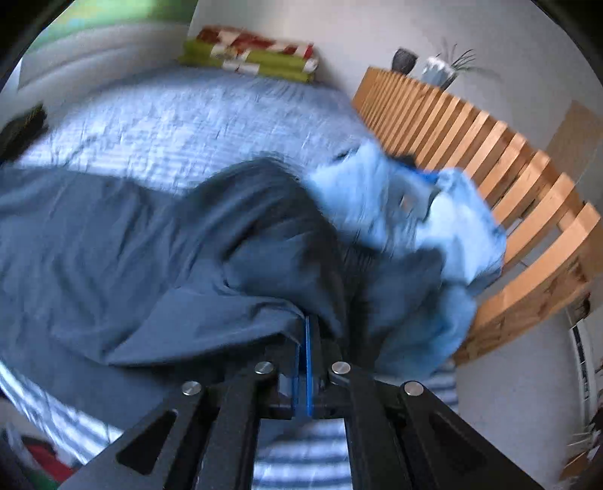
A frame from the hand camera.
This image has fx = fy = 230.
Q1. Compute the depth of point (336, 100) in camera coordinates.
A1. 1.005 m

Q2. What's farther from the viewpoint: point (158, 257) or point (411, 204)?
A2. Point (411, 204)

Q3. Can you tell how far point (456, 144) is from the camera?
A3. 0.324 m

Q4. What distance is there between point (456, 144) and point (481, 285)?
A4. 0.268 m

Q5. Report the depth value at point (393, 389).
A5. 0.069 m

Q6. how far between point (501, 248) and point (336, 100)
A6. 1.133 m

Q7. how far is it point (158, 257) to point (393, 389)
A7. 0.215 m

Q8. distance from camera to point (481, 285)?
A8. 0.228 m

